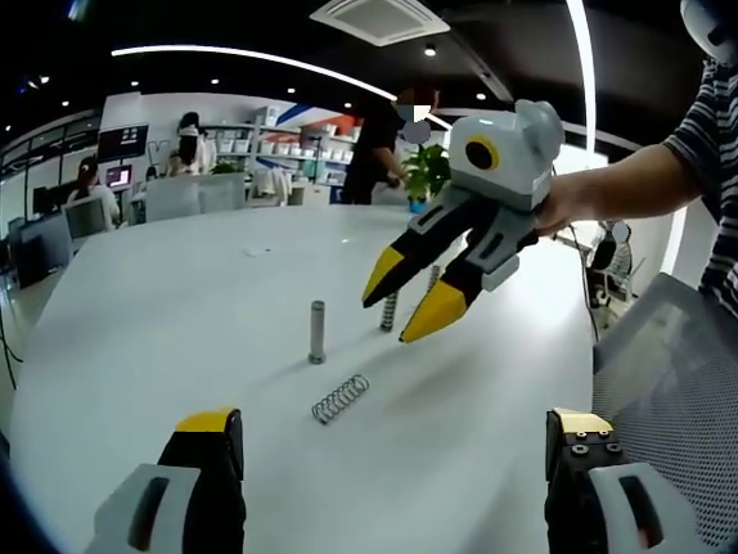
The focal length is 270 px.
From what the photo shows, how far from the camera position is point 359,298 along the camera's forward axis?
373 millimetres

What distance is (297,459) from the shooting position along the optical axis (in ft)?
0.459

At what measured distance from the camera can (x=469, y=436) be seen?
0.171m

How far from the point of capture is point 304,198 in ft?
10.104

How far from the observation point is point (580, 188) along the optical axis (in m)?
0.191

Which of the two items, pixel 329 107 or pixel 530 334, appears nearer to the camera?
pixel 530 334

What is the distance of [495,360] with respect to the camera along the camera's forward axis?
26.8 centimetres

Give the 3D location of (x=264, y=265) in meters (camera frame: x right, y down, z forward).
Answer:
(-0.182, -0.022, 0.449)

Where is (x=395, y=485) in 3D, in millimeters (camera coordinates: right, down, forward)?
(15, 127, 130)

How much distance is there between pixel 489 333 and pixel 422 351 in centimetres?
11.3

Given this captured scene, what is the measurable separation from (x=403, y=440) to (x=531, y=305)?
1.286ft

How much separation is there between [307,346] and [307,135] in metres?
4.563

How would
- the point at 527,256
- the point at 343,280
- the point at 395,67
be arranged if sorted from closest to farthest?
the point at 343,280, the point at 527,256, the point at 395,67

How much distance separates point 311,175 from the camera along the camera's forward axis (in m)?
4.337

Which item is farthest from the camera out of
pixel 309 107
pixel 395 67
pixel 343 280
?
pixel 309 107

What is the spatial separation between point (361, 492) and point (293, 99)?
17.958 feet

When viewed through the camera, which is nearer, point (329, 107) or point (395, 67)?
point (395, 67)

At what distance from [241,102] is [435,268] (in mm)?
5110

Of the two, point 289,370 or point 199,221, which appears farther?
point 199,221

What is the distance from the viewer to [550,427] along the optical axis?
0.082 metres

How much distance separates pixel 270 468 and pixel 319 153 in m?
4.723

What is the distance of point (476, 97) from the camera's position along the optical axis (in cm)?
377.2

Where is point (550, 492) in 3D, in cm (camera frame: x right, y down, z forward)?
(5.8, 6.9, 5.1)
